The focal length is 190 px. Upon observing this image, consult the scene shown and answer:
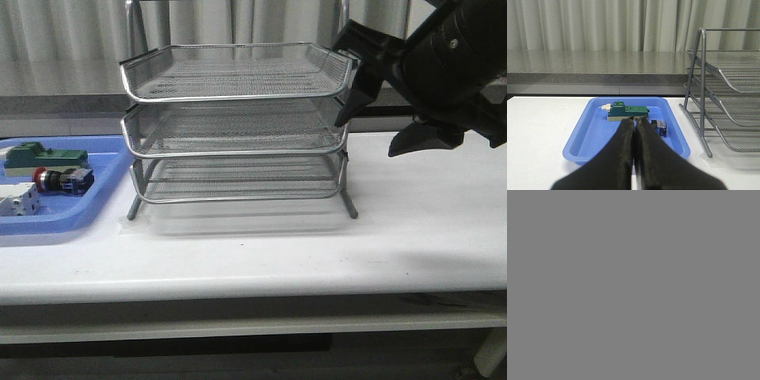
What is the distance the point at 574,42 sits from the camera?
1.264 m

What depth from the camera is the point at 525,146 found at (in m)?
0.457

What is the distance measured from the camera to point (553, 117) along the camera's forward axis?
593 mm

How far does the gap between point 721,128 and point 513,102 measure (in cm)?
68.0

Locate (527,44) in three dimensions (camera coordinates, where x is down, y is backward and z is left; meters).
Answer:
(-0.270, -1.279, 0.696)

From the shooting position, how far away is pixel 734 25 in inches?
49.36

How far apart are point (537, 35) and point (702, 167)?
1.277 metres

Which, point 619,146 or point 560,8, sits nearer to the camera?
point 619,146

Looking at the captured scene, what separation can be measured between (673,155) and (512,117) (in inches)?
25.35

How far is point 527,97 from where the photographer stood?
0.737 meters

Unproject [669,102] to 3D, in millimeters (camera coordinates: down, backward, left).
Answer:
(59, -707, -129)

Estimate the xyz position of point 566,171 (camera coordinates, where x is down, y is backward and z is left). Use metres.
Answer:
(0.168, -0.384, 0.132)

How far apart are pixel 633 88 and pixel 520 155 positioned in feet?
1.422

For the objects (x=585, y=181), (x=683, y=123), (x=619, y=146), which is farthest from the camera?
(x=683, y=123)

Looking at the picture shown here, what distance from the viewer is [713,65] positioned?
0.419m

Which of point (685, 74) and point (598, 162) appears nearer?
point (598, 162)

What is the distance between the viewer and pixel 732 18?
1.252 m

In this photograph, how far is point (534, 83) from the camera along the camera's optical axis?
746mm

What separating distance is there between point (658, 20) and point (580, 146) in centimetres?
100.4

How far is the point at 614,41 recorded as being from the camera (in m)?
1.262

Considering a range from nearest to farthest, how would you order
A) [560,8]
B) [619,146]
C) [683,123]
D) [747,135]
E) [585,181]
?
[585,181] → [619,146] → [747,135] → [683,123] → [560,8]

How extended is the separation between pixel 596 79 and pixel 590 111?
0.185 meters

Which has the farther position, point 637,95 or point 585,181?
point 637,95
